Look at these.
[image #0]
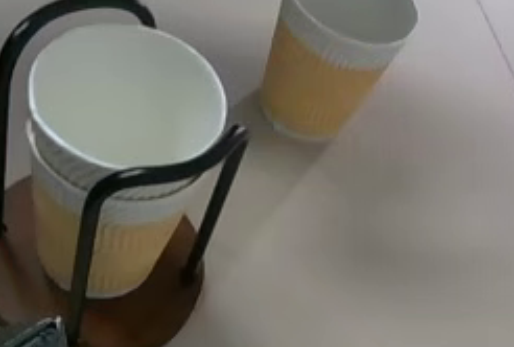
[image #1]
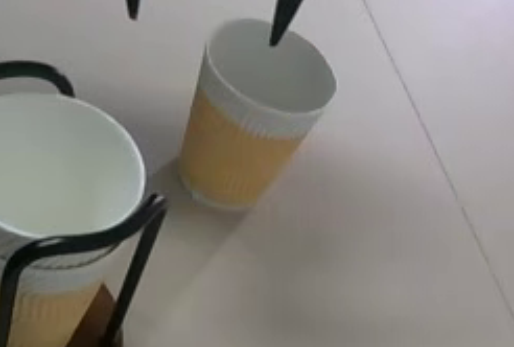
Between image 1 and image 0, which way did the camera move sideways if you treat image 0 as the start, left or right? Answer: right
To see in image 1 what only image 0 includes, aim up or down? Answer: down
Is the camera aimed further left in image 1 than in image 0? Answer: no
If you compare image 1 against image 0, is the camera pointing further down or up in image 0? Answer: down
